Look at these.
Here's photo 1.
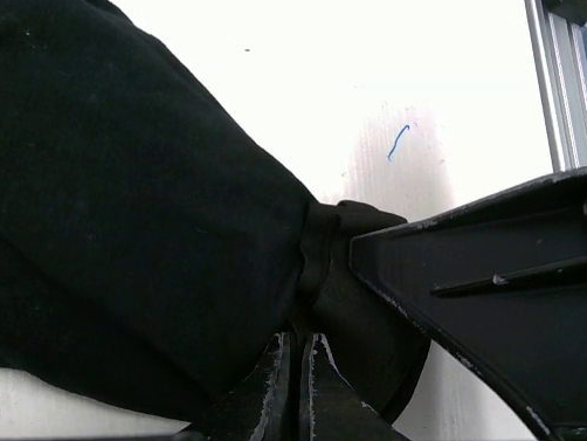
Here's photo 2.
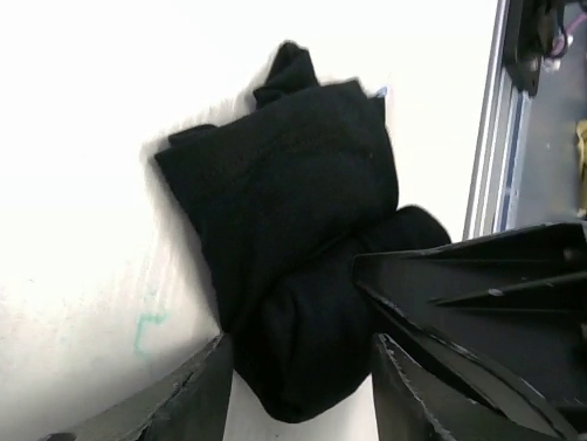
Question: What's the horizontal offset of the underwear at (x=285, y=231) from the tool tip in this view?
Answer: Left: 0.5 centimetres

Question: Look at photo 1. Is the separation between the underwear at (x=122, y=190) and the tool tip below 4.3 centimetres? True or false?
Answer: False

